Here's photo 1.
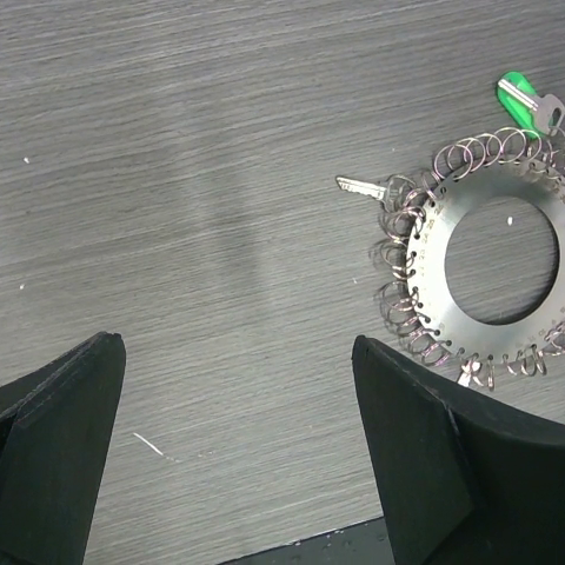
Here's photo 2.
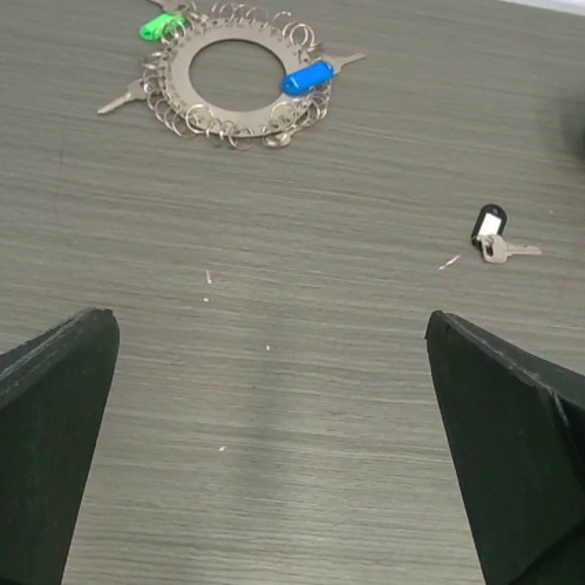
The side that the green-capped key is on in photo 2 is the left.
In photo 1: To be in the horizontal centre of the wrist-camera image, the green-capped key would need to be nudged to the left.
